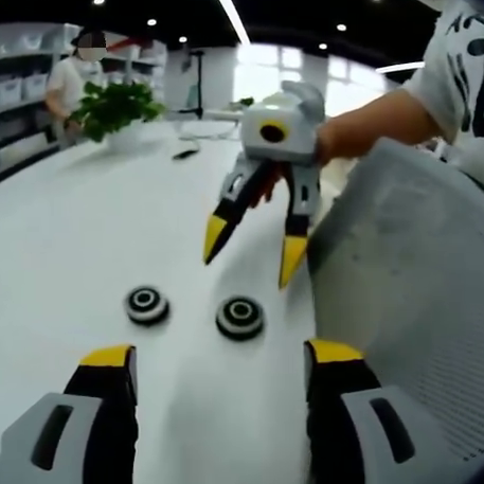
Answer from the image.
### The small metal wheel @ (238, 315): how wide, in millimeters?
43 mm.

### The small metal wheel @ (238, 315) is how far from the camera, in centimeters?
19.1 cm.

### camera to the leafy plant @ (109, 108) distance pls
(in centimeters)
61.8 cm.

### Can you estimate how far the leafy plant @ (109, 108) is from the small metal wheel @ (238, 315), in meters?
0.788 m.

